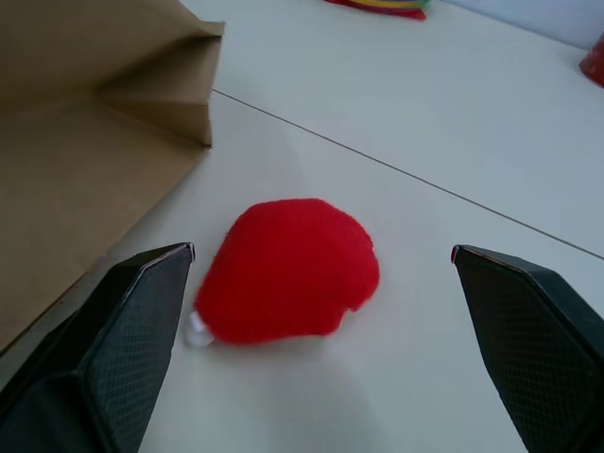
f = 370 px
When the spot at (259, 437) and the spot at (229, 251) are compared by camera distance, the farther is the spot at (229, 251).
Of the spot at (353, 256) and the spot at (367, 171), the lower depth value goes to the spot at (353, 256).
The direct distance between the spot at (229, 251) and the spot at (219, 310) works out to 2.6 centimeters.
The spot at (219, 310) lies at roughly 14.1 centimeters from the camera.
